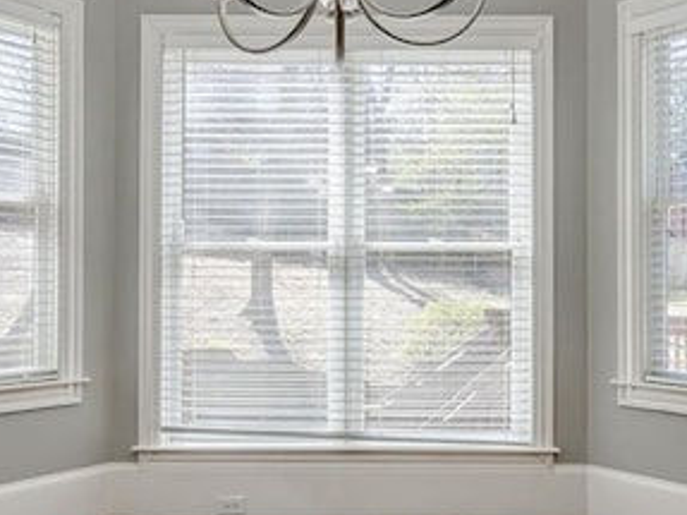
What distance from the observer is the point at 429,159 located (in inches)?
142

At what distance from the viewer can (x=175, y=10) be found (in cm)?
360

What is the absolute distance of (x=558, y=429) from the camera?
3.58m

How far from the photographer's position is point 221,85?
11.9ft

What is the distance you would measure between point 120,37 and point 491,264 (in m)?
1.87

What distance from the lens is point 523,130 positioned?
3.60 m

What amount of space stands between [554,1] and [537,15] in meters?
0.10

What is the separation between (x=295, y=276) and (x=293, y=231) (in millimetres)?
196

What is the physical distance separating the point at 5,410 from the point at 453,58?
2331 millimetres

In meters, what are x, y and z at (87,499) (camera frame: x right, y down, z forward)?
(-1.08, 1.03, 3.50)

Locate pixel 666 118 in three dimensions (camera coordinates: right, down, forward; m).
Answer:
(1.30, -0.55, 3.36)

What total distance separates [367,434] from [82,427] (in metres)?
1.21

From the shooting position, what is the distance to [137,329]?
141 inches

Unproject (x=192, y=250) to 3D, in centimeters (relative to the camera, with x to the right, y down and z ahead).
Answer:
(-65, -3, 360)

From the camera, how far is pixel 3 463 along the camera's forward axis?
3254 millimetres

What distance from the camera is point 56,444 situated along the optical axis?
342cm

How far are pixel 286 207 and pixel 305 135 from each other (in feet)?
1.05

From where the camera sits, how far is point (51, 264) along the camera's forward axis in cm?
341
